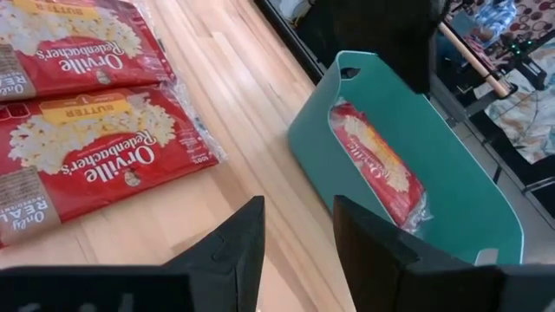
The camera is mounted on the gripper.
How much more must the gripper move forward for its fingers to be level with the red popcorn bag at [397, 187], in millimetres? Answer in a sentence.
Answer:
The fingertips would draw even with the red popcorn bag at [397, 187] after a forward move of 208 millimetres.
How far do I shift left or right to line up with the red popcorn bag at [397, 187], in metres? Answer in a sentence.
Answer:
To be in line with the red popcorn bag at [397, 187], the fingertips should slide 0.133 metres to the right.
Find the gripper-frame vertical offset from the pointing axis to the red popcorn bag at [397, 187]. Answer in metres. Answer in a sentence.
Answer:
The gripper's vertical error to the red popcorn bag at [397, 187], expressed in its own frame, is 0.096 metres down.
